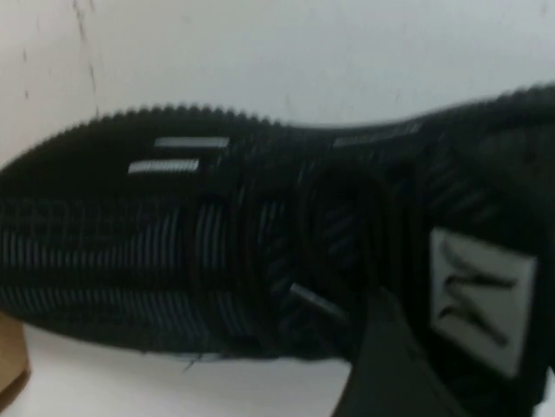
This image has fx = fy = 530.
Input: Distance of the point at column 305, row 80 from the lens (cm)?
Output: 21.7 centimetres.
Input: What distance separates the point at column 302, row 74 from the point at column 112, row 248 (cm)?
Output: 10.1 centimetres.
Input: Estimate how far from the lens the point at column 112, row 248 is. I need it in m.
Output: 0.183 metres.
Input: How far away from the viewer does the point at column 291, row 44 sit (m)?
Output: 0.214 metres.
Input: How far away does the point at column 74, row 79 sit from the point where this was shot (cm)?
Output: 21.8 centimetres.
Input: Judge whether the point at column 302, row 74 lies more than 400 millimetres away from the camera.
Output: No.
